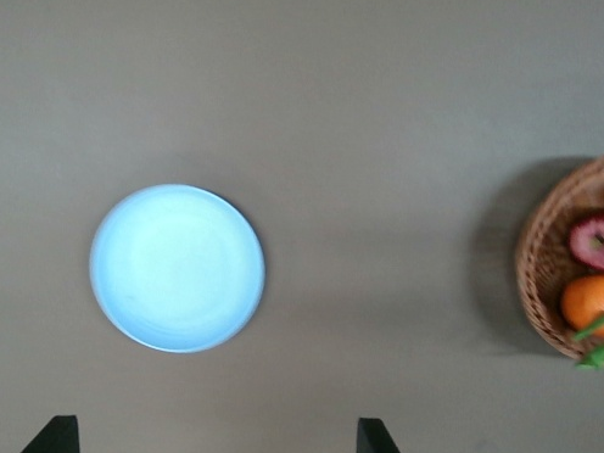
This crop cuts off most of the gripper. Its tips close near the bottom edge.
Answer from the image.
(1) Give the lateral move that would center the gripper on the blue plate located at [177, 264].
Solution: Around 75 mm to the left.
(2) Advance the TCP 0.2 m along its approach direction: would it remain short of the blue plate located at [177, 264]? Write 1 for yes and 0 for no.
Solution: 1
